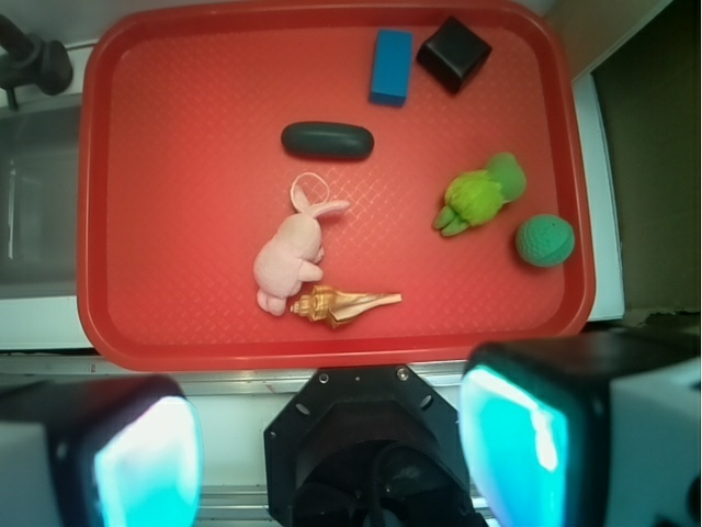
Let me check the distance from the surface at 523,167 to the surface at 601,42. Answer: 4.2 inches
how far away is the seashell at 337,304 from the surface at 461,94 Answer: 8.1 inches
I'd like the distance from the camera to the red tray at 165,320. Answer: 11.2 inches
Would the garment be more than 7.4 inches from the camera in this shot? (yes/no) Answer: I don't see the garment anywhere in the frame.
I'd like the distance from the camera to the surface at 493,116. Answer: 11.8 inches
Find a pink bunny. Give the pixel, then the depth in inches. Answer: 289,257, 10.1 inches
